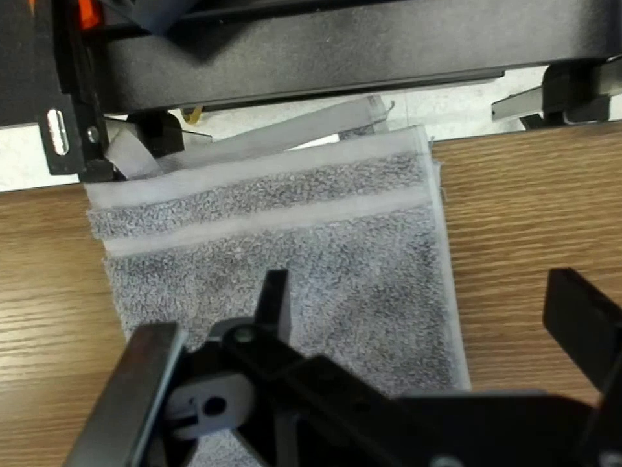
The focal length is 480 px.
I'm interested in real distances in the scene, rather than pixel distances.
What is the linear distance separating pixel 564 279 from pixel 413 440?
0.322 feet

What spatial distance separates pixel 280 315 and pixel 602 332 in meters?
0.087

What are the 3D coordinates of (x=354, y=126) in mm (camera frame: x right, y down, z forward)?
(21, -52, 231)

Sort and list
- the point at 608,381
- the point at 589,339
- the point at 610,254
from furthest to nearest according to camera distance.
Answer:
the point at 610,254 > the point at 589,339 > the point at 608,381

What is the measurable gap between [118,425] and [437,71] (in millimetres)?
201

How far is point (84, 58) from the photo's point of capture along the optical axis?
21.6 cm

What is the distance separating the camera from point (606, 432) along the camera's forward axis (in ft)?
0.232

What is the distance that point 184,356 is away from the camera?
0.359 feet

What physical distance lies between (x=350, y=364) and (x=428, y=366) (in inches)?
1.51

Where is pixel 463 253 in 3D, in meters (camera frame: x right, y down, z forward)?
(0.079, 0.011, 0.240)

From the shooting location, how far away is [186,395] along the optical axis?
109mm

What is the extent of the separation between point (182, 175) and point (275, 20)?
0.085 meters

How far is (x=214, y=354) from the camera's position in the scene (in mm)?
115

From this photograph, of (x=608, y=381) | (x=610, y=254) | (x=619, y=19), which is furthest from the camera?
(x=610, y=254)

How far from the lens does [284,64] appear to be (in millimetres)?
230

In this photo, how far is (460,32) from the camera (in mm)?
220

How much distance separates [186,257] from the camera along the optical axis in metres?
0.235

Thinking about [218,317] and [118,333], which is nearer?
[218,317]

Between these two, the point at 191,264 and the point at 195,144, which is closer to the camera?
the point at 191,264

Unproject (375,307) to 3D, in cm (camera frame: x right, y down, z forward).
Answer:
(3.2, 3.6, 23.3)

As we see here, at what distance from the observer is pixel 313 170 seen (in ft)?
0.729

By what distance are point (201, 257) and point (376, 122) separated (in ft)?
0.353

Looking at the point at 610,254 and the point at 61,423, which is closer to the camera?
the point at 610,254
